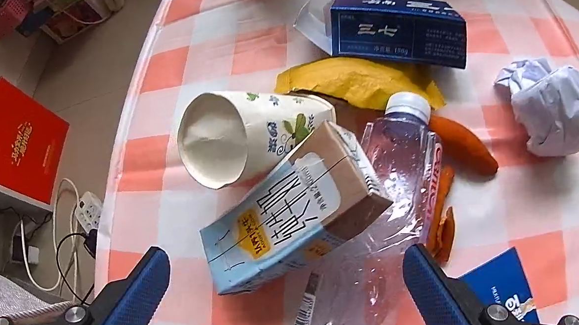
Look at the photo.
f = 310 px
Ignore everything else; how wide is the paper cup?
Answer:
Approx. 4.5 cm.
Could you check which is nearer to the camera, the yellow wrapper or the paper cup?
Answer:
The paper cup.
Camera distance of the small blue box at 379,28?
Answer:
Approx. 20.7 cm.
